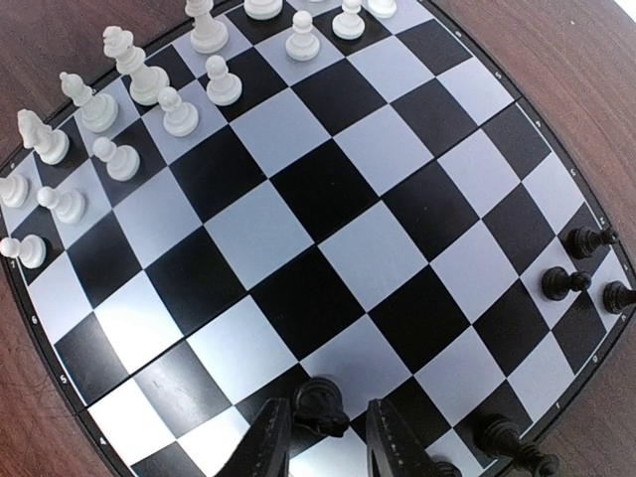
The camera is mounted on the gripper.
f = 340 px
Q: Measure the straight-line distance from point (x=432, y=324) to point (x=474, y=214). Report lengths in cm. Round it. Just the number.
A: 5
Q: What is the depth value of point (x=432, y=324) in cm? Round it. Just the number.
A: 12
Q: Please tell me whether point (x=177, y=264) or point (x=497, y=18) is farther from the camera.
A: point (x=497, y=18)
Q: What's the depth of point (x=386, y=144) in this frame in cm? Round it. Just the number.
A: 14
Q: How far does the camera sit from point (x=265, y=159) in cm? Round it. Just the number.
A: 13
